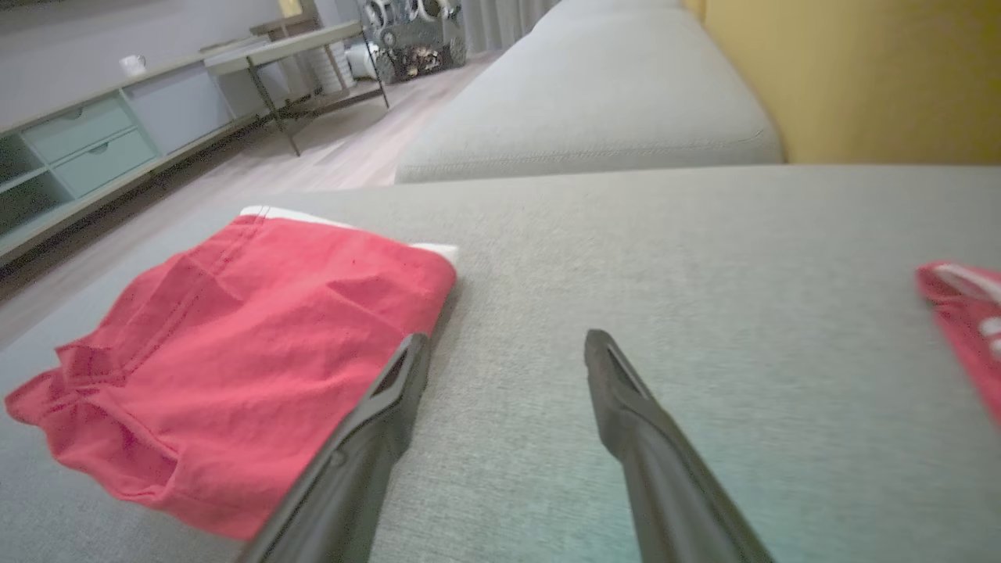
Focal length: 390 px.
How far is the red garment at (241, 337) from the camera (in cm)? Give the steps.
Physical span: about 15.5 cm
Opposite edges: (107, 491), (339, 226)
Span in pixels = sqrt((339 - 107)^2 + (491 - 226)^2) = 352 px
Depth = focal length * physical span / span in pixels = 390 * 15.5 / 352 = 17.2 cm
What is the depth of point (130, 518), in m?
0.183
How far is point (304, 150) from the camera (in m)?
1.993
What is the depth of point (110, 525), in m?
0.183
